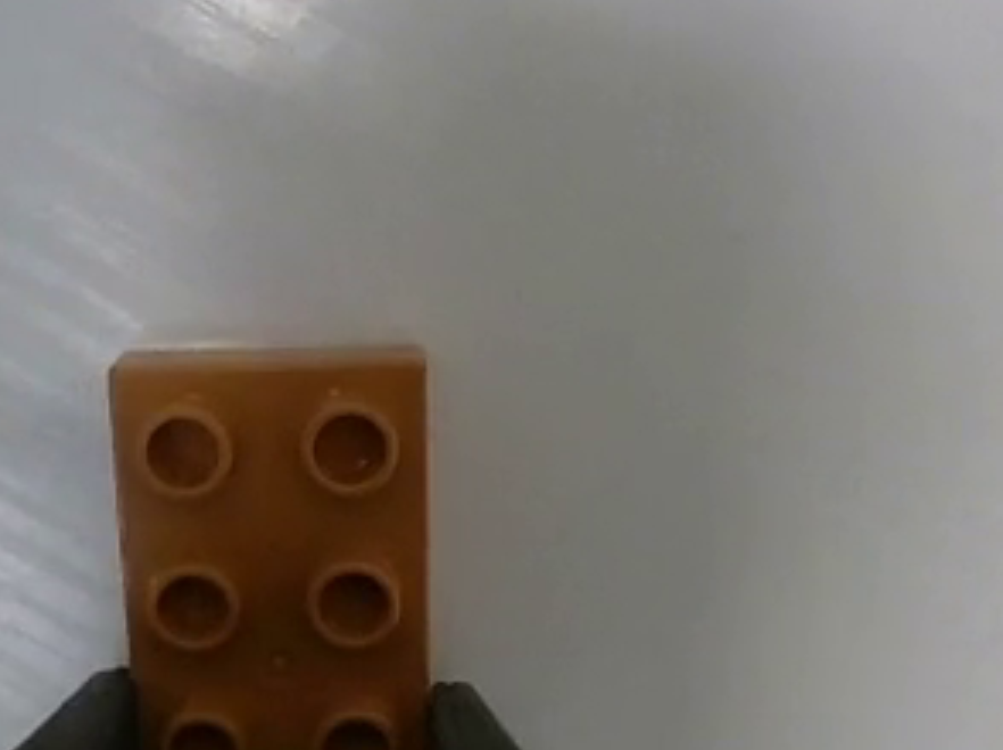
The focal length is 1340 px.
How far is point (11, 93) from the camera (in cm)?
13.1
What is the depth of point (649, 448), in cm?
14.1
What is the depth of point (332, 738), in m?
0.139
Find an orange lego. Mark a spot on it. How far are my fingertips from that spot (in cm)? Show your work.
Where the fingertips would meet: pixel (284, 711), depth: about 14.9 cm
Orange lego: pixel (274, 465), depth: about 13.0 cm
Forward = object depth - fingertip depth = 13.0 - 14.9 = -1.9 cm
Right of the fingertips: about 0.0 cm
Down from the fingertips: about -2.6 cm
Distance = sqrt(forward^2 + right^2 + down^2) = sqrt((-1.9)^2 + 0.0^2 + (-2.6)^2) = 3.2 cm
